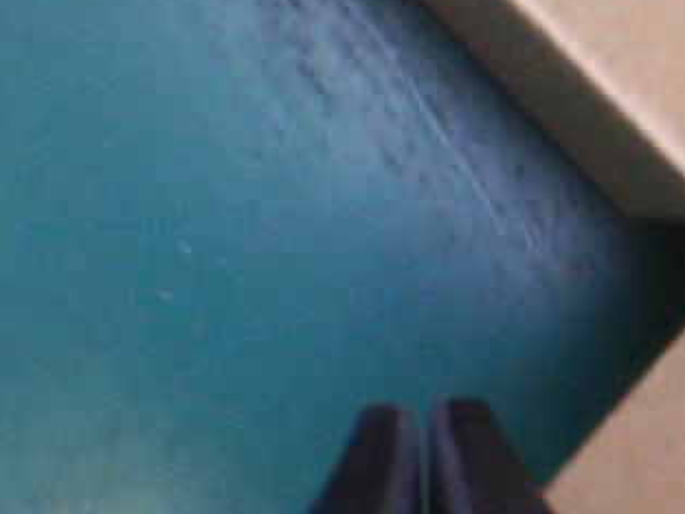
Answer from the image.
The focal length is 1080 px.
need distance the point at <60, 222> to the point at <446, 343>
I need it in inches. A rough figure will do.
4 in
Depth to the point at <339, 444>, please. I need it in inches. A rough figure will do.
11 in
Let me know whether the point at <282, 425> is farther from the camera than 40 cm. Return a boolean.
False
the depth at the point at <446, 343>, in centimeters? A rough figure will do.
28 cm
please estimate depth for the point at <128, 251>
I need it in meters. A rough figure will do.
0.29 m
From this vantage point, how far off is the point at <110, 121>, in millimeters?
292 mm
